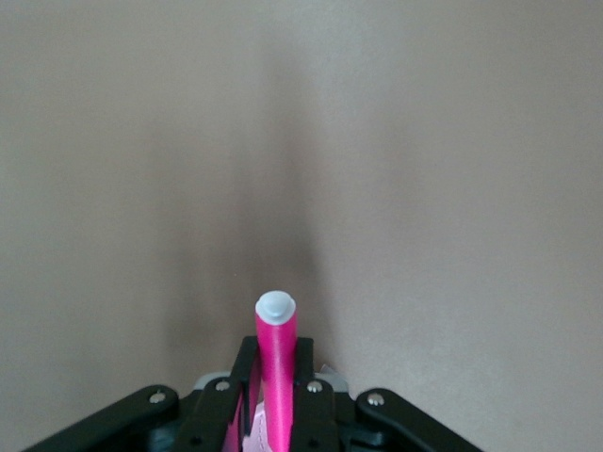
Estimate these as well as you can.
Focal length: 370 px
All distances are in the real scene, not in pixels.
Q: What is the direct line distance between the point at column 20, row 277 and the point at column 219, row 266? Reply in plain English.
A: Straight-line distance, the point at column 20, row 277 to the point at column 219, row 266: 183 millimetres.
Q: how far away is the point at column 480, row 81 from the camera in this shot
Answer in a sentence.
A: Measured from the camera, the point at column 480, row 81 is 334 millimetres away.
Q: Does the camera see the point at column 119, row 122 from a shorter distance than the point at column 575, row 310?
A: No.
